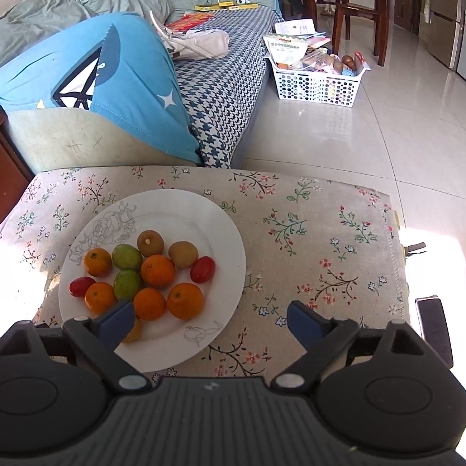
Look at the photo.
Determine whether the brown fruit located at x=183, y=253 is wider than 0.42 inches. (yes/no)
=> yes
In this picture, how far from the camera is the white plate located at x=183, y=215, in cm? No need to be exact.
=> 29 centimeters from the camera.
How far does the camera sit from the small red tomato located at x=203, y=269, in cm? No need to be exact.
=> I'd say 24 centimeters.
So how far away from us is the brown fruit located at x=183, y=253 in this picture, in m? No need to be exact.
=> About 0.25 meters.
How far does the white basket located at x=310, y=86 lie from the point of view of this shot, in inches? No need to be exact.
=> It's 37 inches away.
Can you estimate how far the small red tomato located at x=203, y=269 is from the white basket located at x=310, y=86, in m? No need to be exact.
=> Estimated: 1.06 meters.
